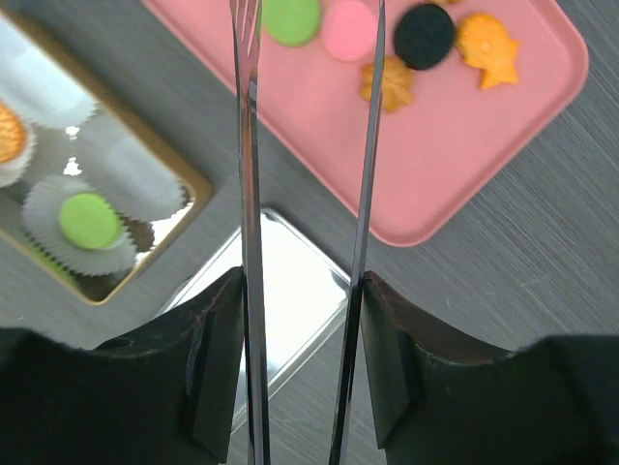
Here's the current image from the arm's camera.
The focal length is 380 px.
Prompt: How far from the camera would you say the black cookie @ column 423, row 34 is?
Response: Depth: 11 in.

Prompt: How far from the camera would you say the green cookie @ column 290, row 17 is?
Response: Depth: 11 in.

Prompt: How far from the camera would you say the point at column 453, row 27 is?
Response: Depth: 11 in.

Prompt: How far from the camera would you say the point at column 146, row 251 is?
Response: Depth: 11 in.

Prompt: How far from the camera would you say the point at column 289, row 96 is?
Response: Depth: 12 in.

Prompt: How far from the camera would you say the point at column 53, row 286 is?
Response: Depth: 12 in.

